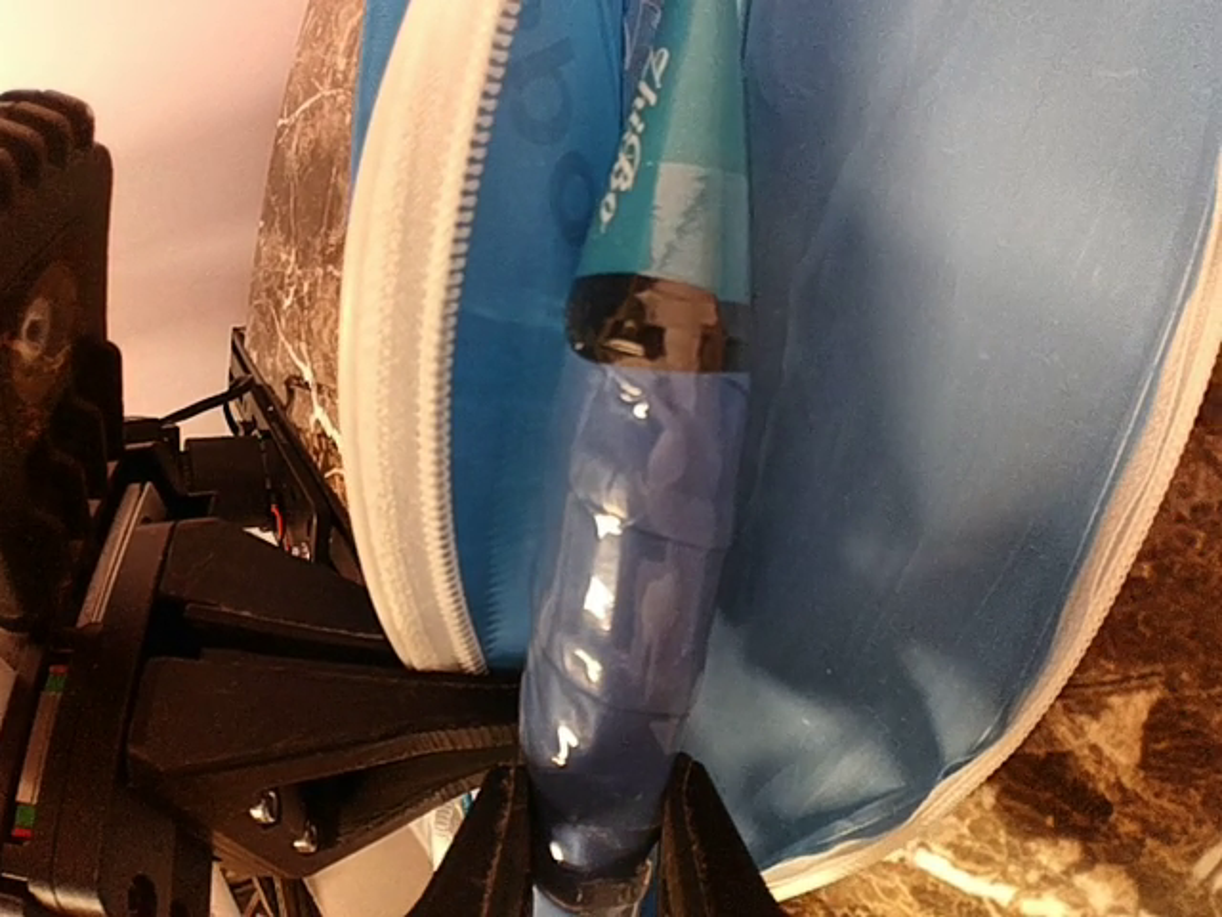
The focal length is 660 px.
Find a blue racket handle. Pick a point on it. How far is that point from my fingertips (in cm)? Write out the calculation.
Where the fingertips would meet: at (595, 792), depth: about 9.4 cm
Blue racket handle: at (621, 633), depth: about 7.7 cm
Ahead = object depth - fingertip depth = 7.7 - 9.4 = -1.7 cm
Right of the fingertips: about 0.3 cm
Down from the fingertips: about -3.1 cm
Distance = sqrt(ahead^2 + right^2 + down^2) = sqrt((-1.7)^2 + 0.3^2 + (-3.1)^2) = 3.5 cm
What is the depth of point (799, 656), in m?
0.120
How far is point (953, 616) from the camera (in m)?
0.097
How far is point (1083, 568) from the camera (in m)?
0.082
